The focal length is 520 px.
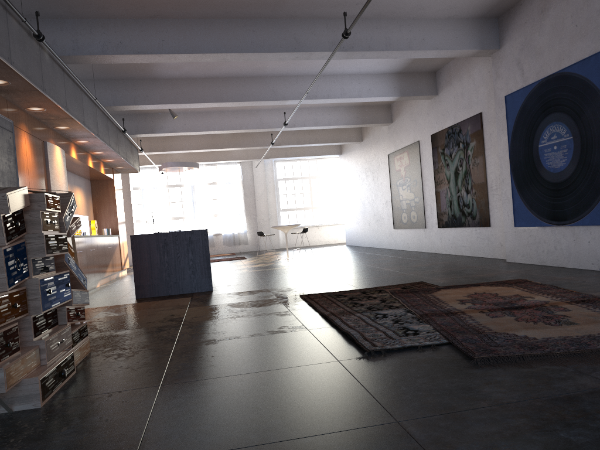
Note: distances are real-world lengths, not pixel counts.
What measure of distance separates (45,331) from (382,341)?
2.27 meters

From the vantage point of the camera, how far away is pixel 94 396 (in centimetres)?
301

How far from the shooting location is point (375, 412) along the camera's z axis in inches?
94.4

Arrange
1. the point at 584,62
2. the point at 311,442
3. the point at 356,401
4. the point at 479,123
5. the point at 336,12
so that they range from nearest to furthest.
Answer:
1. the point at 311,442
2. the point at 356,401
3. the point at 584,62
4. the point at 336,12
5. the point at 479,123

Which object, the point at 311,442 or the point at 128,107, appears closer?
the point at 311,442

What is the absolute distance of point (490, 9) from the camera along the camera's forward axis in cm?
800

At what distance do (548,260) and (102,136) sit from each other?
7.85 meters

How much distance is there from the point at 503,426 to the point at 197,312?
4.37 metres

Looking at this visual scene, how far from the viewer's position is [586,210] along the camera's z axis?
6751mm

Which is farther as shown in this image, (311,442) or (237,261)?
(237,261)

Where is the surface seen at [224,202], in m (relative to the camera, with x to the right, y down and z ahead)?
(-4.04, -1.41, 21.53)

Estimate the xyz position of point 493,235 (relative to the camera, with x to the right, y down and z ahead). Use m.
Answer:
(3.14, -0.01, 9.52)

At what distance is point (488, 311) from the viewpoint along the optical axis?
173 inches

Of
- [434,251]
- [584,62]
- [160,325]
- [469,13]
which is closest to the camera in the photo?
[160,325]

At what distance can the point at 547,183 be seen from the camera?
24.6 ft

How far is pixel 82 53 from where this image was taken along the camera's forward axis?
280 inches

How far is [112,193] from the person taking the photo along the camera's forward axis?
1292 cm

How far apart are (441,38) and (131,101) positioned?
231 inches

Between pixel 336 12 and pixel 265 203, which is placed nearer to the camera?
pixel 336 12

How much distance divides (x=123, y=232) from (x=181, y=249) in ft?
21.3

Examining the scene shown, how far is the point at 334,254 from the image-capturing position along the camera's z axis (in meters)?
14.7

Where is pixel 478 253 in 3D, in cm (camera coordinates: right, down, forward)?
(305, 33, 1011)

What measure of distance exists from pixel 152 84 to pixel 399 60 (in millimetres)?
4827
